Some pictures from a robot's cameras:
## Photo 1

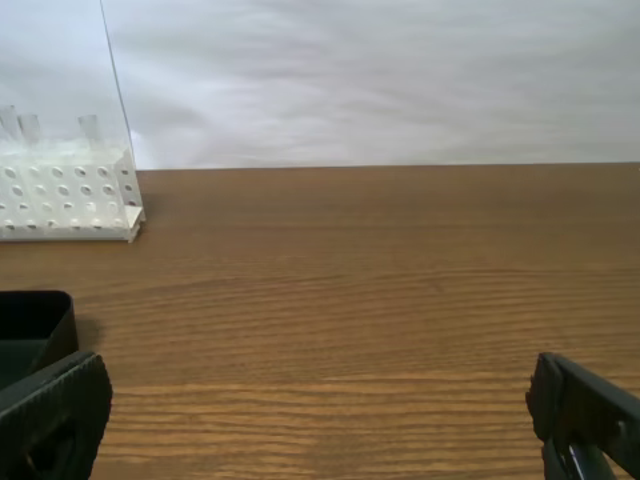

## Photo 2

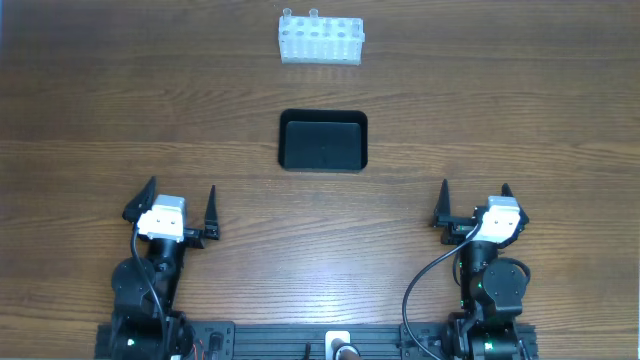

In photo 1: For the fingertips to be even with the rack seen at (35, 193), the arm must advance 0.291 metres.
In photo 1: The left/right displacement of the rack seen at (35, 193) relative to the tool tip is 0.296 metres to the left.
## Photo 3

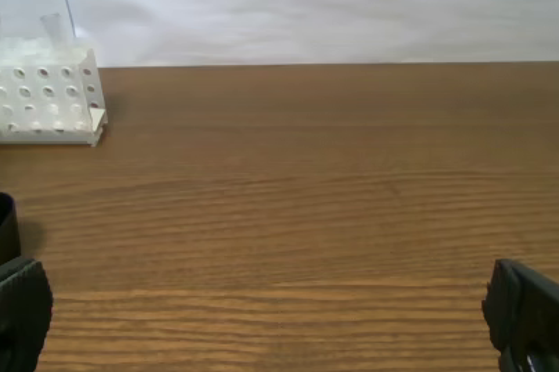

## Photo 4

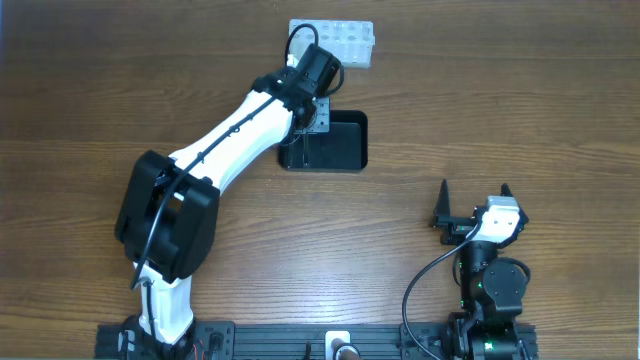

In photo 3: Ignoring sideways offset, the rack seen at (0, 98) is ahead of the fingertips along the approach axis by 0.295 metres.
